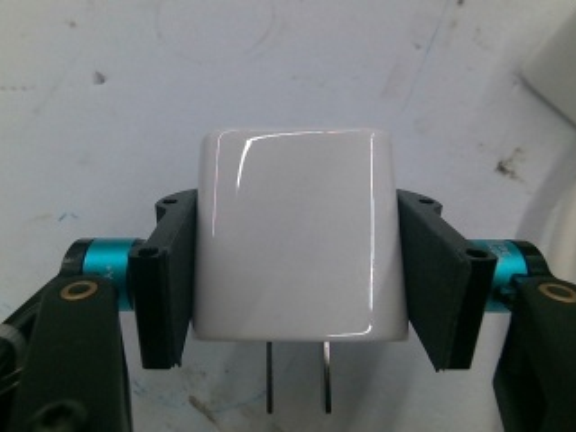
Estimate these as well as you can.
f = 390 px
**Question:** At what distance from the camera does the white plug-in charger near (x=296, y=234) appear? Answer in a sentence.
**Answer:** The distance between the camera and the white plug-in charger near (x=296, y=234) comes out to 8.1 cm.

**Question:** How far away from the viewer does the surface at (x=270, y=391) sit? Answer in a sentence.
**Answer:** The surface at (x=270, y=391) appears at a camera distance of 9.8 cm.

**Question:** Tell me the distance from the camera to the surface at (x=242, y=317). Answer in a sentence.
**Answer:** The image puts the surface at (x=242, y=317) at a depth of 7.7 cm.

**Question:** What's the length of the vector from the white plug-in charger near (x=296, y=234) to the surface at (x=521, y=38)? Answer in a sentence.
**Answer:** Measured point to point, the white plug-in charger near (x=296, y=234) and the surface at (x=521, y=38) are 13.9 cm apart.

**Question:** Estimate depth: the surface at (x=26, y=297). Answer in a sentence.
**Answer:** The depth at the surface at (x=26, y=297) is 12.4 cm.

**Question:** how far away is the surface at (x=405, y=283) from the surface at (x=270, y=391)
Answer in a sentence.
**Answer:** Measured in 3D, the distance from the surface at (x=270, y=391) to the surface at (x=405, y=283) is 4.4 cm.

